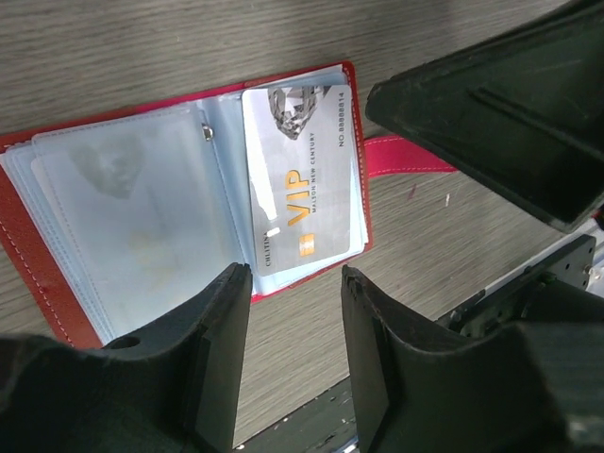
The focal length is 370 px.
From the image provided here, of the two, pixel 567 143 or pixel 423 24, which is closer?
pixel 567 143

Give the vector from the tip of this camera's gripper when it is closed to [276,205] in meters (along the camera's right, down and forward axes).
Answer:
(-0.009, -0.029, 0.026)

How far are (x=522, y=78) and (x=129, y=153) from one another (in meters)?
0.136

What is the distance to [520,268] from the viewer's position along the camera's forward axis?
0.327 m

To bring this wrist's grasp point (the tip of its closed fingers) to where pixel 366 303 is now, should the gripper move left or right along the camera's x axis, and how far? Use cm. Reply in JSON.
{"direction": "right", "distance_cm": 2.0}

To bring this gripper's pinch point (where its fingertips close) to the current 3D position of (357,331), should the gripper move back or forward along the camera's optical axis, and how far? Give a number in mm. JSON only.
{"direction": "back", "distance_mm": 40}

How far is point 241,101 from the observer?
15.3 cm

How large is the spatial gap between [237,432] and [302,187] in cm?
15.1

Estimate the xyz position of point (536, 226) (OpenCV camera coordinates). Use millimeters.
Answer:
(203, -1, 319)

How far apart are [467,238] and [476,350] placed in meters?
0.254

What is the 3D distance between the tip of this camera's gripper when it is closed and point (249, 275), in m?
0.018

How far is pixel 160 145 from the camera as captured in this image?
0.463ft

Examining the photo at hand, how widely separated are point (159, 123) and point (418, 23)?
143 millimetres

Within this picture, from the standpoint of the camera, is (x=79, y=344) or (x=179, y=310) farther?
(x=79, y=344)

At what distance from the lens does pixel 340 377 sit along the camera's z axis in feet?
0.817

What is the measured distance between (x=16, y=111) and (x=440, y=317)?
28.4 centimetres

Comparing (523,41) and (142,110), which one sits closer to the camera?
(523,41)

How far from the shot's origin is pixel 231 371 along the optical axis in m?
0.109

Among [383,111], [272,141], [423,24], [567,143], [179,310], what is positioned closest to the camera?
[179,310]

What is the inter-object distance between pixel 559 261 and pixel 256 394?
30.0 centimetres

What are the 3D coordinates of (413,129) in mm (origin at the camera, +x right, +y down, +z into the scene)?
(41, -36, 137)

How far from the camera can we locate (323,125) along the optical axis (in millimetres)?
174

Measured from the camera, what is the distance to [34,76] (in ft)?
0.400

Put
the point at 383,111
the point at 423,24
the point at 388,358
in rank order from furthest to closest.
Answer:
the point at 423,24
the point at 383,111
the point at 388,358

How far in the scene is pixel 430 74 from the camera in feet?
0.409

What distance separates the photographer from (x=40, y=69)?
122 mm

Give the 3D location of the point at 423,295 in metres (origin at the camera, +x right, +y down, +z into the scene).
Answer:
(0.087, 0.049, 0.268)
